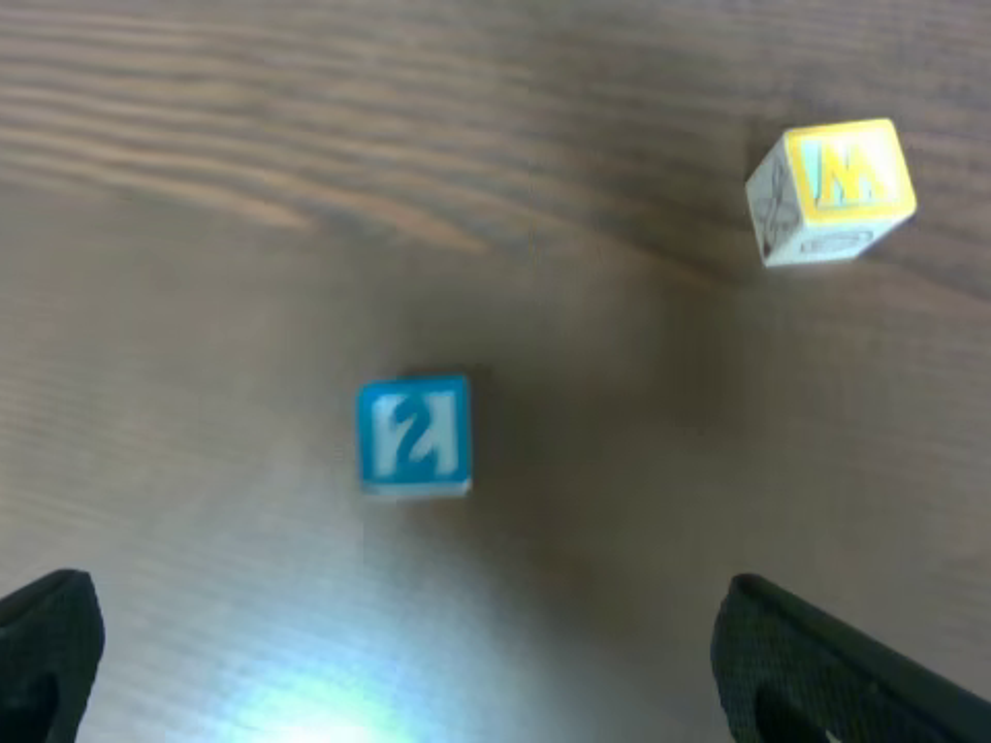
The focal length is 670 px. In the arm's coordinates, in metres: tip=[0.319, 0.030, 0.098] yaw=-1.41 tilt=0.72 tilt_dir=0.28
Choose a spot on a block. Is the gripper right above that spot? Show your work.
Block: pixel (830, 192)
Spot straight below the gripper: (435, 580)
Gap right in the image ≈ 0.112 m
Gap up in the image ≈ 0.105 m
Image right, in the arm's axes = (cos(yaw), sin(yaw)) = (cos(-1.41), sin(-1.41)) = (0.160, -0.987)
Image up, in the arm's axes = (-sin(yaw), cos(yaw)) = (0.987, 0.160)
Move = gap right × image right + gap up × image up = 0.112 × (0.160, -0.987) + 0.105 × (0.987, 0.160) = (0.122, -0.094) m
Goal = tip + move = (0.319, 0.030) + (0.122, -0.094) = (0.441, -0.064) m
Length of the move = √(0.122² + (-0.094)²) = 0.154 m
Lined up (within 0.02 m)? 0.154 ≥ 0.02, so no
